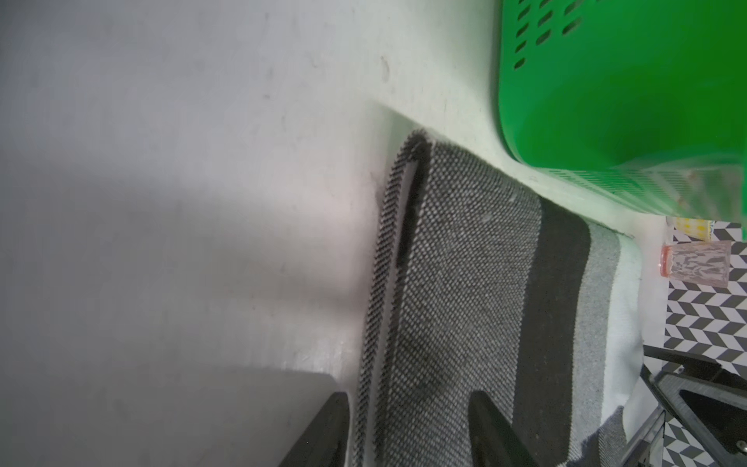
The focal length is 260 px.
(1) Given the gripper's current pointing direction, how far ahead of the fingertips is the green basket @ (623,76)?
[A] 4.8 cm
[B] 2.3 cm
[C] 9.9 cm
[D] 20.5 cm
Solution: [A]
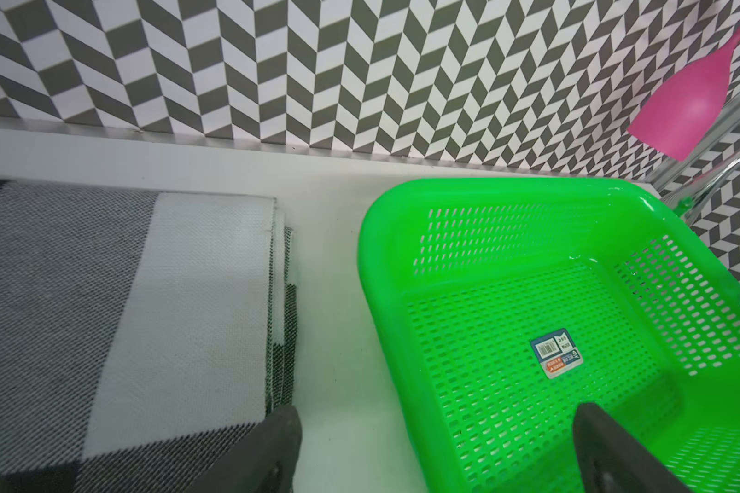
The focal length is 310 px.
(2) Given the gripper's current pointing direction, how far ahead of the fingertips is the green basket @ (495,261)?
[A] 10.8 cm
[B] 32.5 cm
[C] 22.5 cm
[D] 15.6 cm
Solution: [C]
